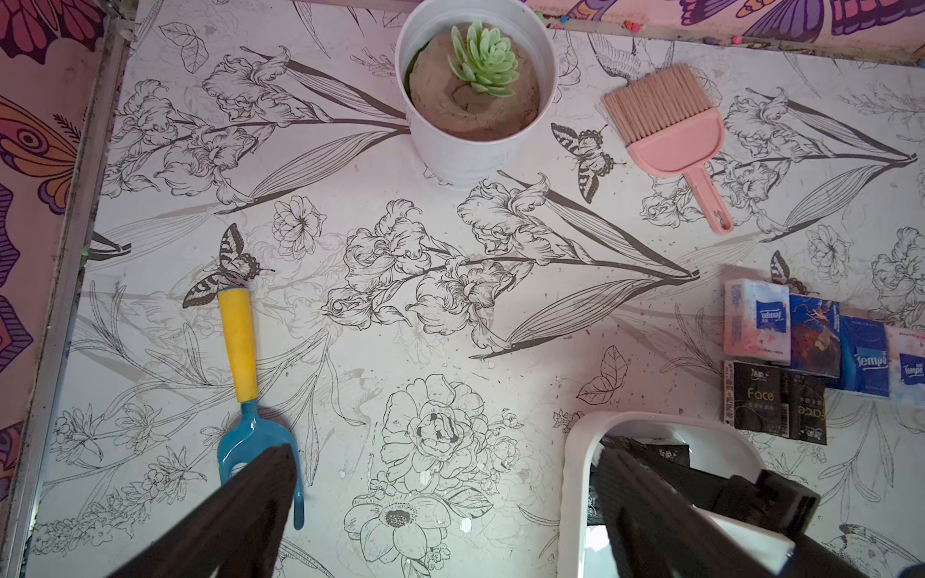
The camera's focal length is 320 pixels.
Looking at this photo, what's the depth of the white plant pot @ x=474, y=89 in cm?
26.2
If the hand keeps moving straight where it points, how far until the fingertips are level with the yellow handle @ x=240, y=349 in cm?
18.6
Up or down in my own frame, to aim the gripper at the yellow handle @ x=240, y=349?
down
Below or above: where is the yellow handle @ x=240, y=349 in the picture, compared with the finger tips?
above
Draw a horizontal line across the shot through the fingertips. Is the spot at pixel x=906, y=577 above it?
no
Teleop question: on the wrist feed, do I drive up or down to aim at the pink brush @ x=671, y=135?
up
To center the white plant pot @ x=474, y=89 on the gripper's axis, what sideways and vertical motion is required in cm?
right 1.9 / up 10.1
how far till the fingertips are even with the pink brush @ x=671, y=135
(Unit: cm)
35.3
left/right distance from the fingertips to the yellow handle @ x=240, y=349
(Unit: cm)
left 19.9
